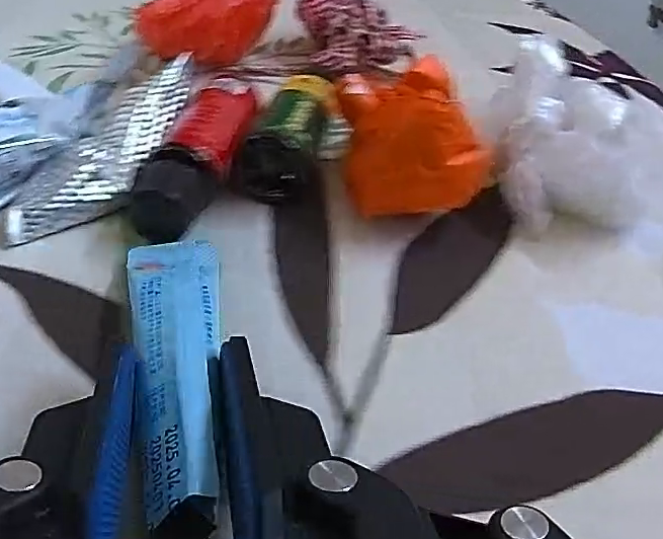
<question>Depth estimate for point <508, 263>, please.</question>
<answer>Looks like 0.177 meters.</answer>
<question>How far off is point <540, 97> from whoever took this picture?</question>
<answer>I'd estimate 0.191 meters.</answer>
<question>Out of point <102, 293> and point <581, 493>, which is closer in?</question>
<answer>point <581, 493></answer>
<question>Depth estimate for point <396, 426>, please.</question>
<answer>0.131 meters.</answer>
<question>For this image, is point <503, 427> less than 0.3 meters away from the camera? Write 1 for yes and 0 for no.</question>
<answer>1</answer>
